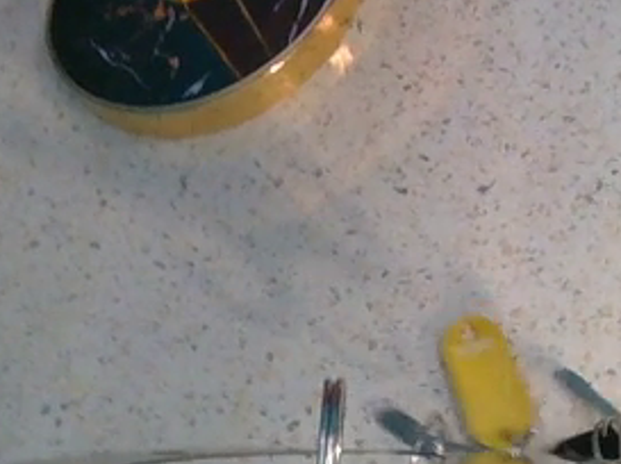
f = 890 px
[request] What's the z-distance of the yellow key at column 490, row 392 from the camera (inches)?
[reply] 11.6 inches
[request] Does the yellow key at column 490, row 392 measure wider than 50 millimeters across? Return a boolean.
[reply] false
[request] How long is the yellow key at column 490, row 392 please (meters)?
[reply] 0.046 meters
